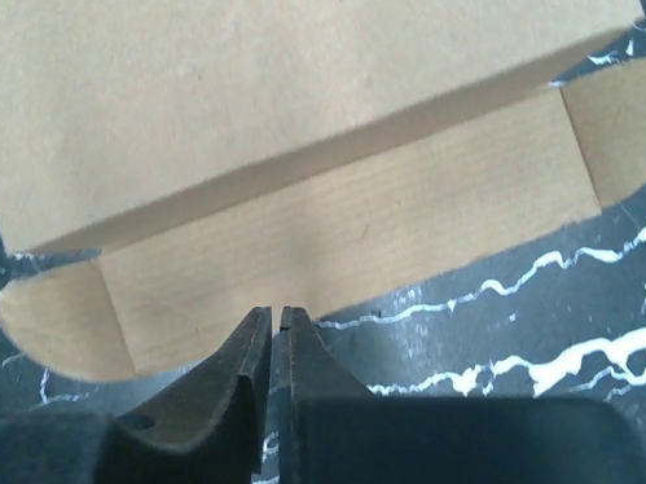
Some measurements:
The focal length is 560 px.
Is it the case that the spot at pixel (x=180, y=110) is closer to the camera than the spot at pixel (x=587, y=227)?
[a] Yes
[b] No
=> a
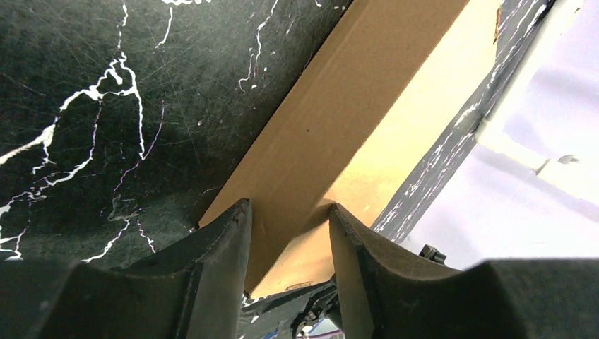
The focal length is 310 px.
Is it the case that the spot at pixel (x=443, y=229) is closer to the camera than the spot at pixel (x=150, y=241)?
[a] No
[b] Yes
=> a
